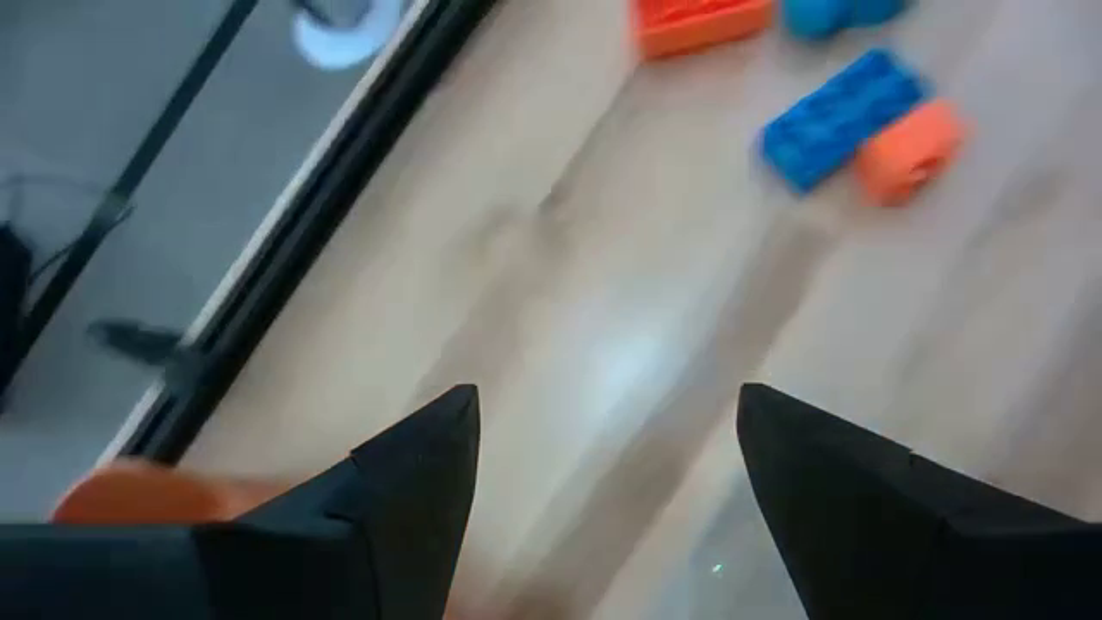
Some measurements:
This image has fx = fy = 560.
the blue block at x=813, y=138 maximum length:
6.6 centimeters
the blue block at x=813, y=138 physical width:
2.9 centimeters
